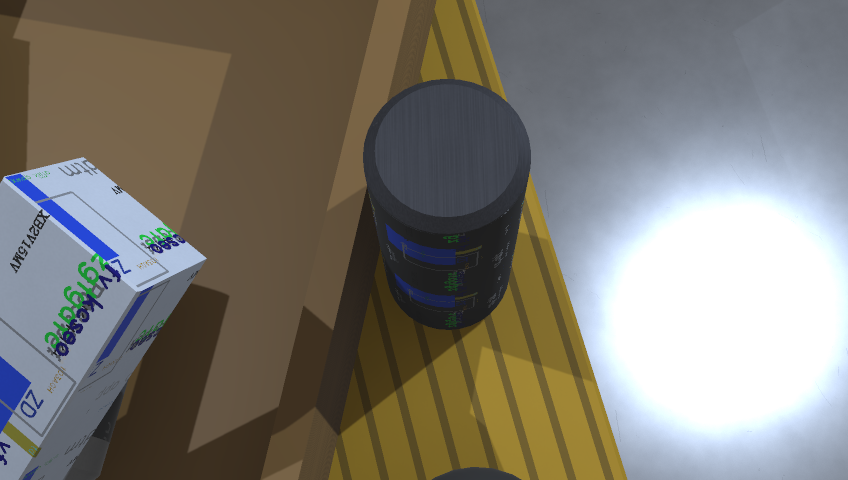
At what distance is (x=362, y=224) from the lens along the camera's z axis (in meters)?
0.383

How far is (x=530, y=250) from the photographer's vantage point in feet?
1.465

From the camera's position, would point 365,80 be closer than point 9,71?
Yes

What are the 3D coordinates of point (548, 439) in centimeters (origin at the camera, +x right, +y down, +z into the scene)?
(5.1, 8.2, 42.0)

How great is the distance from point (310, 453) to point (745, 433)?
34.49 inches

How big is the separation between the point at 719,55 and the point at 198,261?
3.588 feet

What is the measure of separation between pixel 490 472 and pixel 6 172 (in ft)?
0.849

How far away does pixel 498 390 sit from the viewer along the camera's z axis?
1.402ft

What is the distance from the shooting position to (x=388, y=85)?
0.390 metres

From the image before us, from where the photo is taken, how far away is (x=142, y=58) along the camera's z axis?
18.82 inches

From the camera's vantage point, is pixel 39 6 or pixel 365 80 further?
pixel 39 6

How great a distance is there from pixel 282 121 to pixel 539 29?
88.3 cm

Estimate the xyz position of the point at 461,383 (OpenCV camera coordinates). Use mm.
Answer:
(16, 60, 429)

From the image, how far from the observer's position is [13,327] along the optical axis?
0.289 metres

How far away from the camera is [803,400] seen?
1139mm

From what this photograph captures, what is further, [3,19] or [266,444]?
[3,19]

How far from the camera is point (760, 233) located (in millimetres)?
1202

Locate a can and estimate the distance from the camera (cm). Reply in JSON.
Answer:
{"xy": [447, 198], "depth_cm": 31.2}
